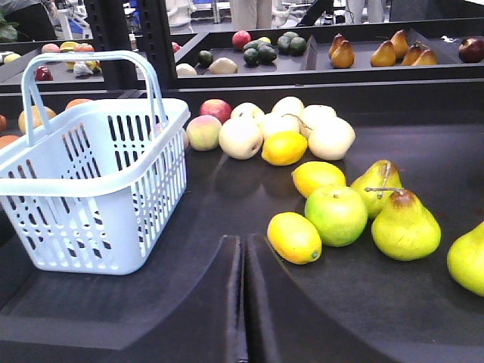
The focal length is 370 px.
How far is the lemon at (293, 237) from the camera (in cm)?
47.3
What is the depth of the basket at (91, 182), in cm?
46.5
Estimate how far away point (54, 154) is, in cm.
55.8
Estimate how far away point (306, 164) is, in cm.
59.9
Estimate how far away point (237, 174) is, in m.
0.700
